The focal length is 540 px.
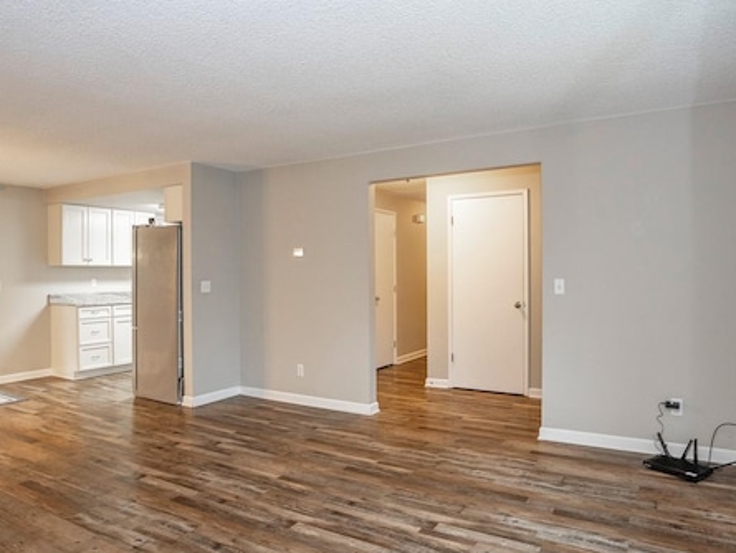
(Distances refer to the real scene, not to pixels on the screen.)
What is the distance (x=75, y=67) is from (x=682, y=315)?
4.02 metres

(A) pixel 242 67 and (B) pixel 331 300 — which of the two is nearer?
(A) pixel 242 67

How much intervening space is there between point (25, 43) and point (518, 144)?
130 inches

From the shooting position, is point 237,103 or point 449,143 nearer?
point 237,103

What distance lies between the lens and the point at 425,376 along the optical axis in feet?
22.2

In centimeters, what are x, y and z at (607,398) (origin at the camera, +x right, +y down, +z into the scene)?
(171, 88, 398)

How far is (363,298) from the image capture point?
500cm

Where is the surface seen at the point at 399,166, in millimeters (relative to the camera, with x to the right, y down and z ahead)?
(266, -960, 4786)

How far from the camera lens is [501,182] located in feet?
19.0

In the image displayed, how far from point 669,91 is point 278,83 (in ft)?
7.81

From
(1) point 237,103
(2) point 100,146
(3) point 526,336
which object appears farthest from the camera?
(3) point 526,336

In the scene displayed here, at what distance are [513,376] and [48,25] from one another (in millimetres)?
4995

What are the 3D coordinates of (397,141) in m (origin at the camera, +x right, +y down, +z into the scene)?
(0.24, -1.12, 4.56)

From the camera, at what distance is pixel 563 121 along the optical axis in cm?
408

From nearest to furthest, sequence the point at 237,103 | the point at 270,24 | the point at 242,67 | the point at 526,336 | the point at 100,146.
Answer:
the point at 270,24
the point at 242,67
the point at 237,103
the point at 100,146
the point at 526,336

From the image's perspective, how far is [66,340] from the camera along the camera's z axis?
654 cm

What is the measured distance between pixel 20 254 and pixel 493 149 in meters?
5.69

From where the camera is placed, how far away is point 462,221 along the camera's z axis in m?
6.02

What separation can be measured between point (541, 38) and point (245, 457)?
3110 mm

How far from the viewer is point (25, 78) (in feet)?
9.59

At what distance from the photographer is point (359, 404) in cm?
502

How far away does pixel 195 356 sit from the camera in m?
5.21

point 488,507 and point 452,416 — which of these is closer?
point 488,507
